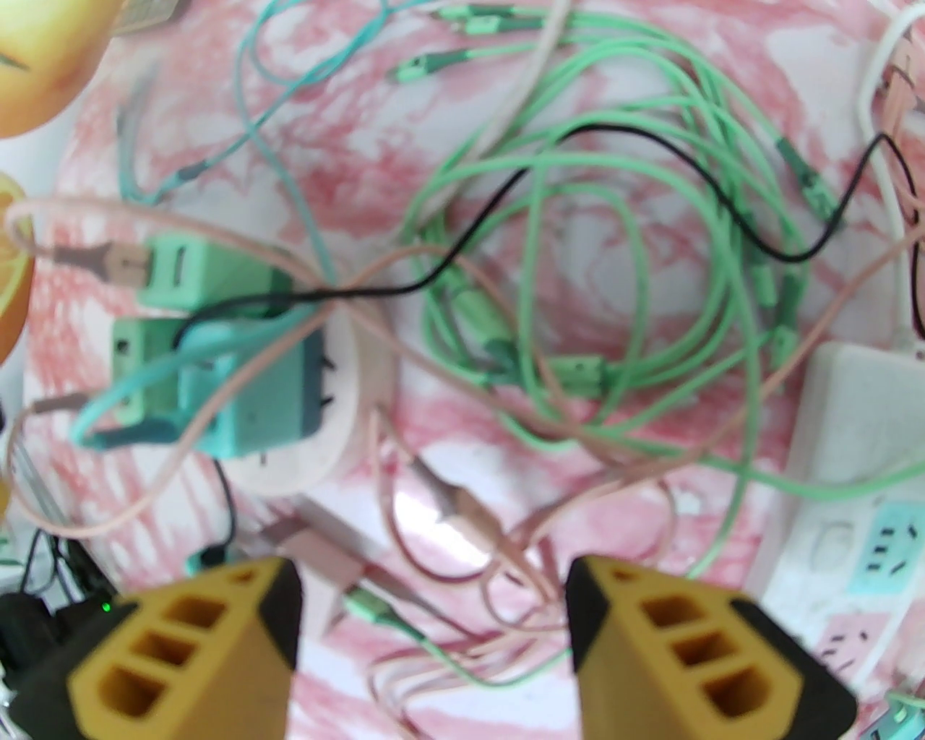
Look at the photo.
left shift needed to align gripper with the teal charger at (267,405)? True or false? Answer: True.
How far is the teal charger at (267,405) from the tool's pointing line, up or down, in the wrist camera image? Answer: Up 4mm.
gripper pushed 60mm where it points... still short of the socket at (355,426)? True or false? Answer: True.
